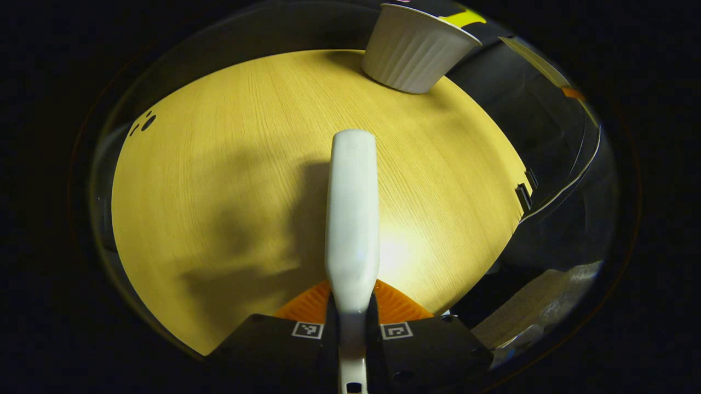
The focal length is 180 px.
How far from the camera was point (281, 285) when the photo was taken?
0.148m

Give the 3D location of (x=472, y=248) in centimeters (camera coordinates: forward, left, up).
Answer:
(19.8, -17.5, -8.0)

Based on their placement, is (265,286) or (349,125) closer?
(265,286)

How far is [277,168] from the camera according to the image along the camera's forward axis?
0.177 metres

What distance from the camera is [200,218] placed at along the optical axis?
14.4cm

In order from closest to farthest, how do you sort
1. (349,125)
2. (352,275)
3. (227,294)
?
(352,275) < (227,294) < (349,125)

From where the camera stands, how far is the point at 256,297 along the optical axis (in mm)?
138

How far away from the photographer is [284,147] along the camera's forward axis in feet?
0.608

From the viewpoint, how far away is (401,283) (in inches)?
6.70

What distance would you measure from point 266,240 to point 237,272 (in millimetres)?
55

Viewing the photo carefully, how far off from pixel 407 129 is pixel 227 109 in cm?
27.6

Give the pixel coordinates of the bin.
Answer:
(415, 48)

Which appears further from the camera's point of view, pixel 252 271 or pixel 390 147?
pixel 390 147

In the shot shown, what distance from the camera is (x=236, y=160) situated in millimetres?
169

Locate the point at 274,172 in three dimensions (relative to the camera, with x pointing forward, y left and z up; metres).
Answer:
(0.176, 0.082, 0.034)

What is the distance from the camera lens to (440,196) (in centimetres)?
20.6

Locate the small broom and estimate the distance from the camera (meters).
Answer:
[351, 208], 0.100 meters

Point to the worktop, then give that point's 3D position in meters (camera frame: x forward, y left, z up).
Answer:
(229, 164), at (0.166, 0.141, 0.046)

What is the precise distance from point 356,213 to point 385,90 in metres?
0.277

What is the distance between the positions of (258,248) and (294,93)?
24.4 cm
